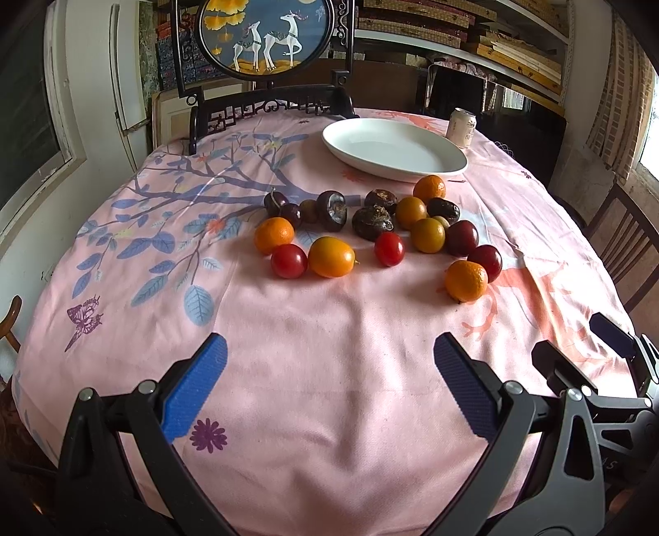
Which side of the image is free of the drink can at (463, 121), right or left?
A: left
B: right
A: left
When painting this scene from back to front, would the drink can at (463, 121) be painted before the red tomato at (390, 248)?
A: no
B: yes
B: yes
To focus on the drink can at (463, 121) instead of the red tomato at (390, 248), should a photographer set the lens farther or nearer?
A: nearer
B: farther
B: farther
If the camera rolled a full turn around its lens axis, which side of the image would the drink can at (463, 121) be on, right or left?
A: right
B: left
A: right
